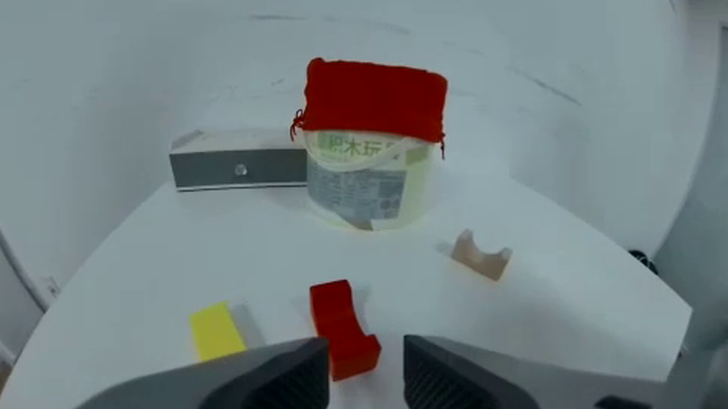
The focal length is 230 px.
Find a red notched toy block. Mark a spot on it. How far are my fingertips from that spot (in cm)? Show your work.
Where the fingertips would meet: pixel (381, 334), depth ≈ 11.0 cm
Red notched toy block: pixel (342, 327), depth ≈ 14.2 cm
Ahead = object depth − fingertip depth = 14.2 − 11.0 = 3.2 cm
Right of the fingertips ≈ -2.3 cm
Down from the fingertips ≈ 1.1 cm
Distance = √(ahead² + right² + down²) = √(3.2² + (-2.3)² + 1.1²) = 4.1 cm
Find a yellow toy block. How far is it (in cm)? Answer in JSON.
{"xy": [219, 330], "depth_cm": 13.3}
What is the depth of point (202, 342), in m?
0.123
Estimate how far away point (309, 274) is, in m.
0.211
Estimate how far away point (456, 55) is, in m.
0.442
